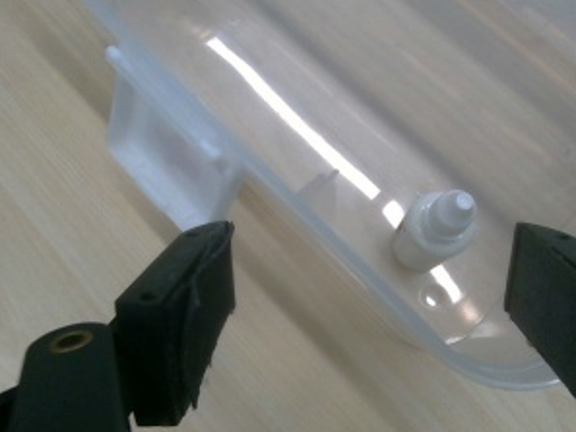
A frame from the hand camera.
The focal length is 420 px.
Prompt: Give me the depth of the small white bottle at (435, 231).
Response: 6.8 in

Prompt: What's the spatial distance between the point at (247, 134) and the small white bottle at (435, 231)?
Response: 5.2 in

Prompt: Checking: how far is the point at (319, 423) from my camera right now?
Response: 8.4 in

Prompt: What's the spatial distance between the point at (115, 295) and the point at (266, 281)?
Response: 3.3 in

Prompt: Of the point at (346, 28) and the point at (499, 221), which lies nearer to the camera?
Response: The point at (499, 221)

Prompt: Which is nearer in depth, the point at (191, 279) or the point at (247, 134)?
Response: The point at (191, 279)

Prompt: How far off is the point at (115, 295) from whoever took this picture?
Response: 9.4 in

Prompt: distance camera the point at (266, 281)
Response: 9.2 in

